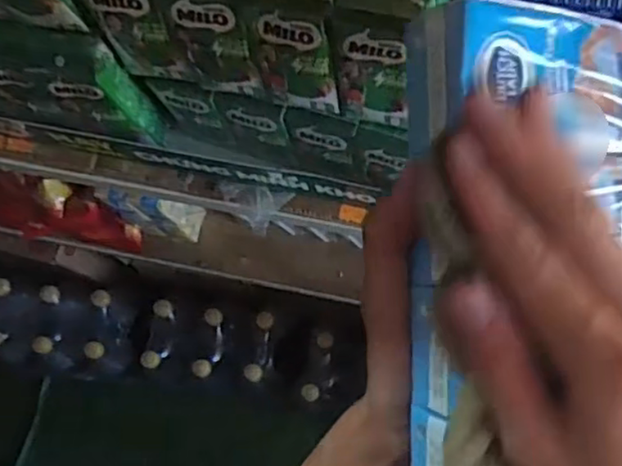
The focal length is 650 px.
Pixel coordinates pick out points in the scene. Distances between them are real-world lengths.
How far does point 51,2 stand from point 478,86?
0.916 feet

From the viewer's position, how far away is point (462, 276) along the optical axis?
209 mm

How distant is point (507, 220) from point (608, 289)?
39 millimetres

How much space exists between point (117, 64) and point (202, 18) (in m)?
0.097

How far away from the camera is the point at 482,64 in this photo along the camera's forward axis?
9.27 inches

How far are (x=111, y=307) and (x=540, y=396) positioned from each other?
1117 millimetres

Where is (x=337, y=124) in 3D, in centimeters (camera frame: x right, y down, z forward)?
(2.0, -6.8, 44.0)

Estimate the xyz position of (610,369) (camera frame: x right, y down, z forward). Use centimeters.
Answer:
(9.2, 4.2, 18.6)

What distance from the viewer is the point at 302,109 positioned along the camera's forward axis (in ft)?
1.436

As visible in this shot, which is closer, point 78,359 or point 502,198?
point 502,198

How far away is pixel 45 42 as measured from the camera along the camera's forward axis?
44.2 centimetres

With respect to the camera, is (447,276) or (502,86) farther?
(502,86)

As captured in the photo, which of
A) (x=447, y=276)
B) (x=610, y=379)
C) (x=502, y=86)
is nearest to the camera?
(x=610, y=379)

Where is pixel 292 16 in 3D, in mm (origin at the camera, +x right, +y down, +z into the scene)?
(-7, -111, 366)

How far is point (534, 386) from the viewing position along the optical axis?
204 mm

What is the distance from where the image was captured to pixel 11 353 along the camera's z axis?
1.273 meters

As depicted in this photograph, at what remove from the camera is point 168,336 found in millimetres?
1231

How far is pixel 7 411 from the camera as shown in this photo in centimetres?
147.0

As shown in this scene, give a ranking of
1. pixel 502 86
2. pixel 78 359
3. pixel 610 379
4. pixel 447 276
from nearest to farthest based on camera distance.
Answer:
1. pixel 610 379
2. pixel 447 276
3. pixel 502 86
4. pixel 78 359

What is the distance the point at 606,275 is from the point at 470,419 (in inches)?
2.68

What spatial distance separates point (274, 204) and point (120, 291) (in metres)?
0.797

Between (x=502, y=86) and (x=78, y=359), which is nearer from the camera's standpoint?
(x=502, y=86)

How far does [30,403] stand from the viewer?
1.482 meters
